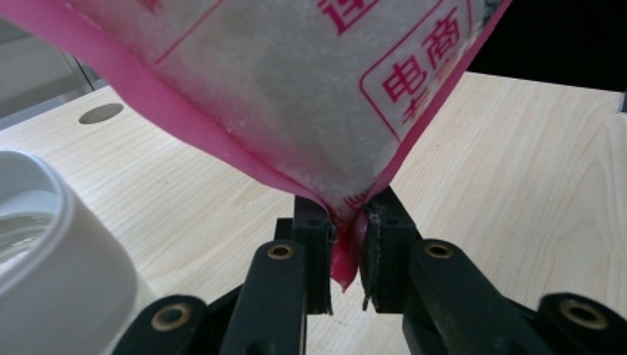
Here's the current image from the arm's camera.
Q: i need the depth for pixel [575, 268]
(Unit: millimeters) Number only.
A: 156
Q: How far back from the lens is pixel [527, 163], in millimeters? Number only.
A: 215
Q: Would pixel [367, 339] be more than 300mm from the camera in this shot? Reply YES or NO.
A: NO
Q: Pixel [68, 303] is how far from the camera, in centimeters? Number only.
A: 8
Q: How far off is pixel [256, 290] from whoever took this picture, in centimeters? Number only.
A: 6
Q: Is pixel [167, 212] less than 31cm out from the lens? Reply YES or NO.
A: YES
